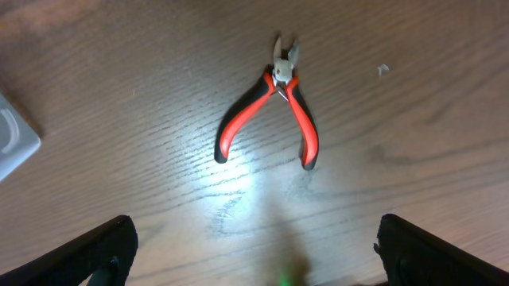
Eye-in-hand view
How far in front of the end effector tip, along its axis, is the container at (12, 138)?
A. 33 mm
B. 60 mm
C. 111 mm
C
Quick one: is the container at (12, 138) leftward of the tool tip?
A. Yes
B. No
A
